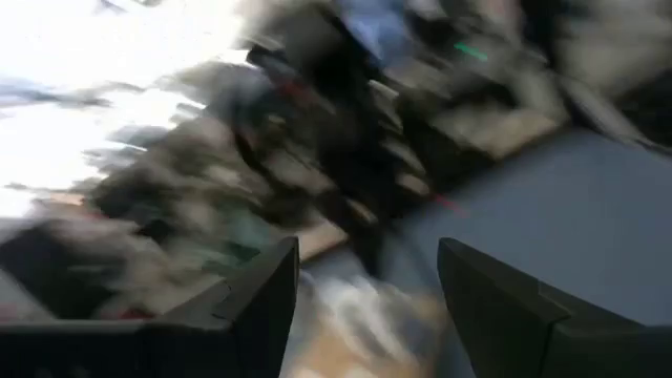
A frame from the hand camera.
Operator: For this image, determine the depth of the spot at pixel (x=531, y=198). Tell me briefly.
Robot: Measured from the camera, the spot at pixel (x=531, y=198) is 22.7 in away.
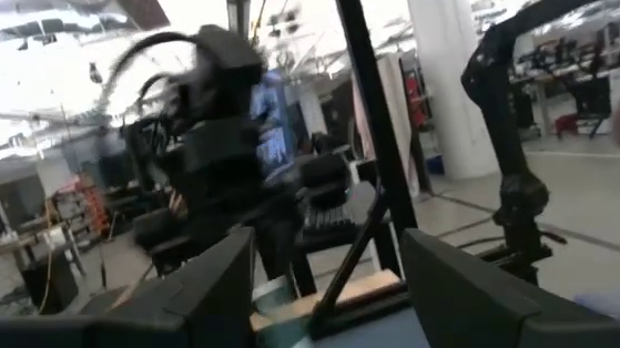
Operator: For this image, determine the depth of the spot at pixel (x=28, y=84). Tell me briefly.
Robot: Measured from the camera, the spot at pixel (x=28, y=84) is 162.5 in away.
